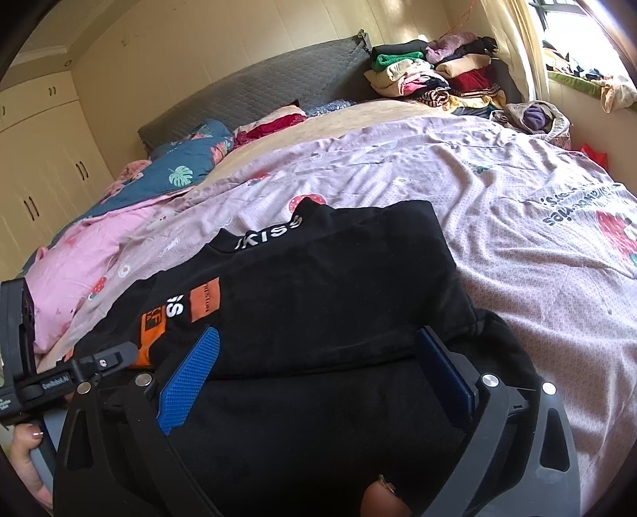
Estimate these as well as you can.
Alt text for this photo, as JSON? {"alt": "A black garment laid on a bed, seen from a gripper camera, with piled folded clothes behind"}
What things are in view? A bed with a patterned sheet, a black garment, pillows, a pile of folded clothes, a headboard, cupboards, a window and a gripper.
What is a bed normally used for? Sleeping and resting
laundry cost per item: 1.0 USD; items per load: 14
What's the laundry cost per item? 1.0 USD
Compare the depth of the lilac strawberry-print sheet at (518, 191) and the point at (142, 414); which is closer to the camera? The point at (142, 414)
